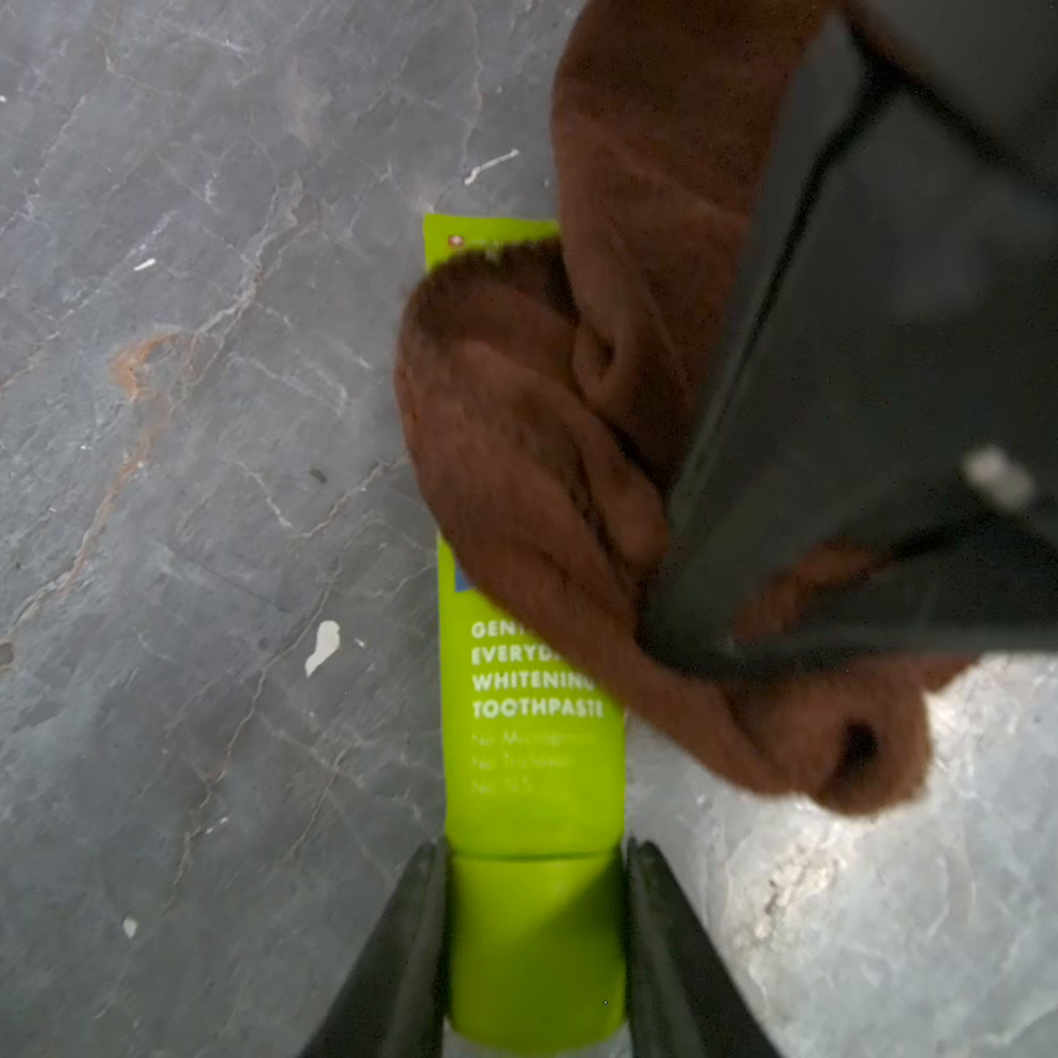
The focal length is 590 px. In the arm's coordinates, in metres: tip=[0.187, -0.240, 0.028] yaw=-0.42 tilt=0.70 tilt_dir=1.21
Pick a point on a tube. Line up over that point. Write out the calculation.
Tube: pixel (522, 778)
Going straight down, the gripper lands at: (535, 869)
Gap right in the image ≈ -0.001 m
Gap up in the image ≈ 0.015 m
Image right, in the arm's axes = (cos(yaw), sin(yaw)) = (cos(-0.42), sin(-0.42)) = (0.913, -0.408)
Image up, in the arm's axes = (-sin(yaw), cos(yaw)) = (0.408, 0.913)
Move = gap right × image right + gap up × image up = -0.001 × (0.913, -0.408) + 0.015 × (0.408, 0.913) = (0.005, 0.014) m
Goal = tip + move = (0.187, -0.240) + (0.005, 0.014) = (0.192, -0.226) m
Length of the move = √(0.005² + 0.014²) = 0.015 m
Lined up already (within 0.02 m)? 0.015 < 0.02, so yes
